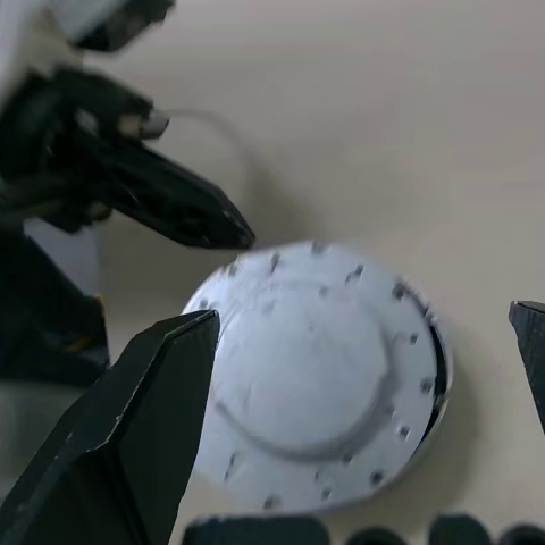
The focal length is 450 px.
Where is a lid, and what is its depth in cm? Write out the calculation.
Location: (325, 376)
Opposite edges: (311, 240), (330, 508)
Size in pixels = √((330 − 311)² + (508 − 240)²) = 269 px
Physical size ≈ 8.9 cm
Distance from the camera = focal length × physical size ÷ size in pixels = 450 × 8.9 ÷ 269 = 14.9 cm
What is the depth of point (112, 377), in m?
0.066
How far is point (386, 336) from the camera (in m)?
0.147
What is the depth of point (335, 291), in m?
0.154
